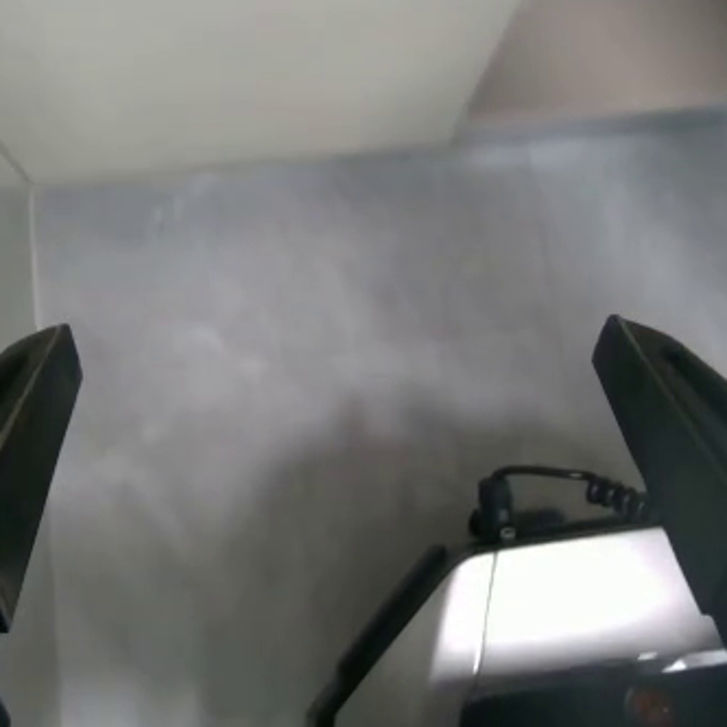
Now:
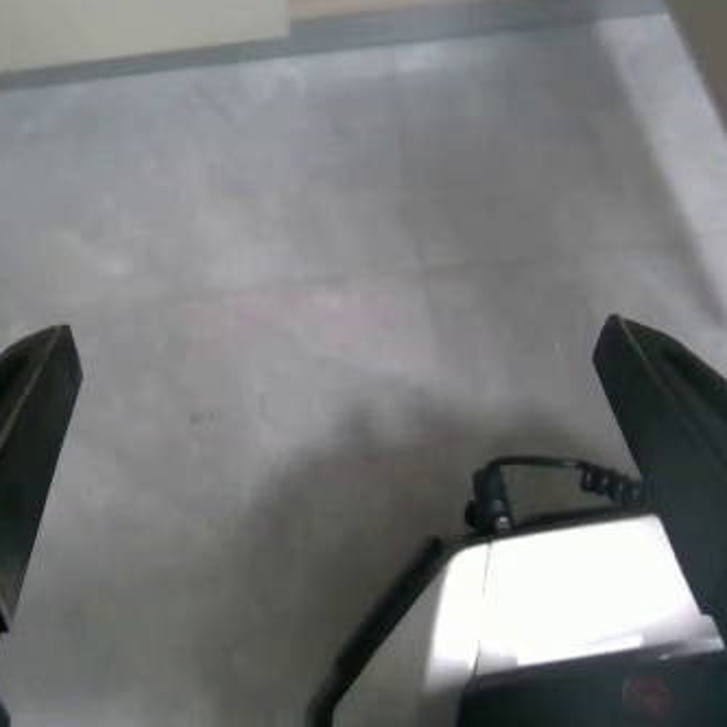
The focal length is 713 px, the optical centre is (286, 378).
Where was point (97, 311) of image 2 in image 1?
[229, 409]
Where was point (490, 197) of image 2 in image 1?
[630, 301]
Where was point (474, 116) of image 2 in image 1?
[614, 217]
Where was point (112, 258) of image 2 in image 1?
[245, 354]
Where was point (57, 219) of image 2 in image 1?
[189, 311]
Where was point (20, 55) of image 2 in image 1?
[178, 157]
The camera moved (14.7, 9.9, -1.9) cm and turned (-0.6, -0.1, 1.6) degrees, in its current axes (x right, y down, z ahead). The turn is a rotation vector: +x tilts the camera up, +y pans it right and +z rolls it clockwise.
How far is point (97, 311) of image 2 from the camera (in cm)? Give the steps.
Same point in image 1: (229, 409)
Lens distortion: small
Corrected for the turn = (229, 409) rotated by (0.6, 0.1, -1.6) degrees = (231, 403)
Shift in x = 231 − 97 = 134 px
Pixels from centre = 231 − 286 = -55 px
Depth = (focal length × move right − pixels from centre × move ahead) / shift = (713 × 14.7 − (-55) × (-1.9)) / 134 = (10481.1 − 104.5) / 134 = 10376.6 / 134 = 77.4 cm
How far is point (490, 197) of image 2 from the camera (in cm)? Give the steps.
Same point in image 1: (630, 301)
Lens distortion: small
Corrected for the turn = (630, 301) rotated by (0.6, 0.1, -1.6) degrees = (630, 284)
Shift in x = 630 − 490 = 140 px
Pixels from centre = 630 − 286 = 344 px
Depth = (focal length × move right − pixels from centre × move ahead) / shift = (713 × 14.7 − 344 × (-1.9)) / 140 = (10481.1 − (-653.6)) / 140 = 11134.7 / 140 = 79.5 cm
